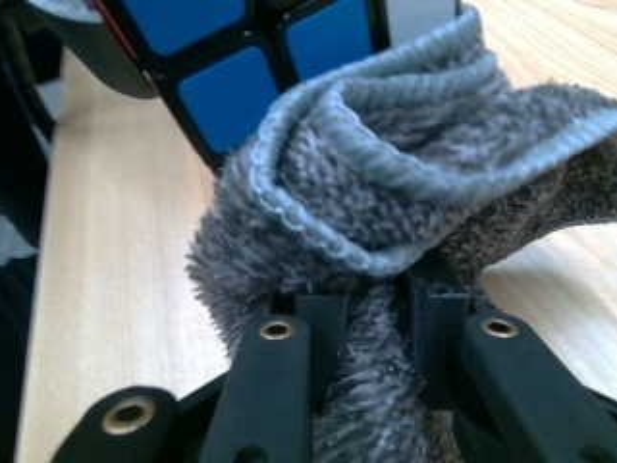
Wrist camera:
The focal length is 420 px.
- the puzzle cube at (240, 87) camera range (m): 0.109
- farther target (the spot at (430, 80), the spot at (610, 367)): spot at (610, 367)
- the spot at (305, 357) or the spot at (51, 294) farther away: spot at (51, 294)
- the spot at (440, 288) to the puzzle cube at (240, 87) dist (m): 0.072
